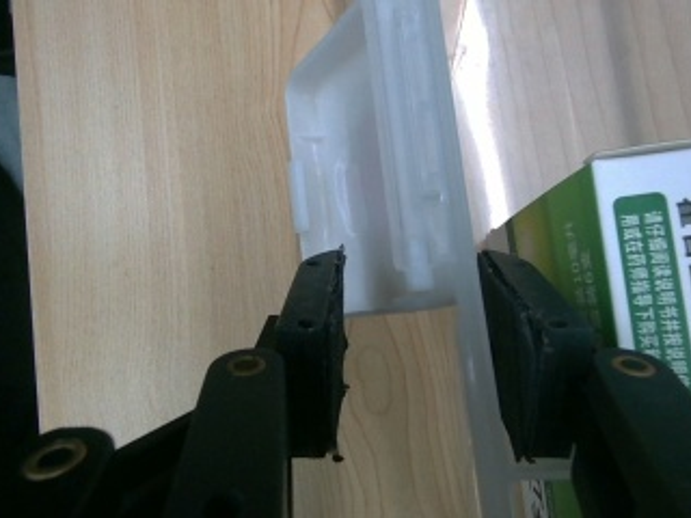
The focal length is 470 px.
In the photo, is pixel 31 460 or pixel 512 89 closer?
pixel 31 460

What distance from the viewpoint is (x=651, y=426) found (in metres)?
0.052

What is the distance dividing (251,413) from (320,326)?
1.8cm

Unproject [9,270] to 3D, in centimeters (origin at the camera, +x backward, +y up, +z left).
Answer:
(-26.3, -0.6, 18.1)

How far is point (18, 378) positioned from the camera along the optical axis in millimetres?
258

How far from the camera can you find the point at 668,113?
0.549 ft

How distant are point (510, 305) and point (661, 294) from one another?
0.079 feet

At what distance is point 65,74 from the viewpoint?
0.647ft

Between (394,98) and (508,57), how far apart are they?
12.0 centimetres

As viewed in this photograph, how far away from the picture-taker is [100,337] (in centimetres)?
18.6

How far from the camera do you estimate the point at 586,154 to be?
170 mm

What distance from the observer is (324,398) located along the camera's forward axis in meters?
0.076

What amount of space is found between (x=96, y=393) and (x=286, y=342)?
14.5cm

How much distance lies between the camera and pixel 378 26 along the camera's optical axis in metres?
0.080

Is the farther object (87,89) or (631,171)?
(87,89)

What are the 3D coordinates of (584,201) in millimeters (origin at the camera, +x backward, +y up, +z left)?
(-81, 10, -42)
